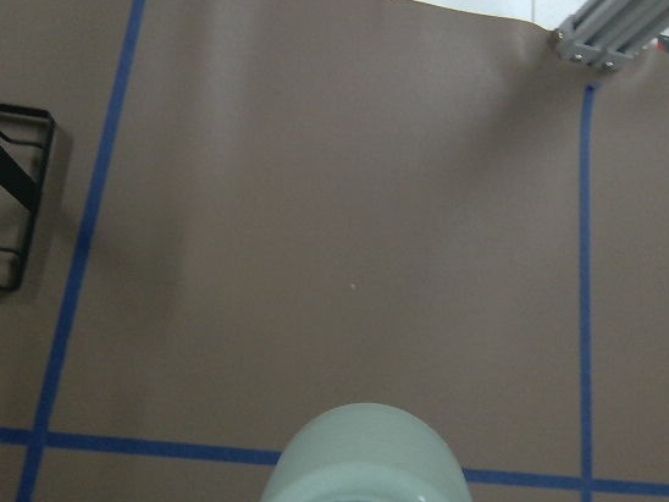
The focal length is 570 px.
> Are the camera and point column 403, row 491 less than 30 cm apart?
yes
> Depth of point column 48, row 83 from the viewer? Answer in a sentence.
Seen from the camera, point column 48, row 83 lies at a depth of 42.3 cm.
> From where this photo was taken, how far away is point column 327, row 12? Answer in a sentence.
Point column 327, row 12 is at a depth of 48.7 cm.
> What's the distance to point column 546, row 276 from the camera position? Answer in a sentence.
The camera depth at point column 546, row 276 is 47.0 cm.
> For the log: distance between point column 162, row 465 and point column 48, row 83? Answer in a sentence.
The Euclidean distance from point column 162, row 465 to point column 48, row 83 measures 29.1 cm.
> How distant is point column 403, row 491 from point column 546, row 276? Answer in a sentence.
A string stretched from point column 546, row 276 to point column 403, row 491 would measure 38.0 cm.
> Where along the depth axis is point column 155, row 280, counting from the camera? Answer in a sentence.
The distance between the lens and point column 155, row 280 is 40.3 cm.
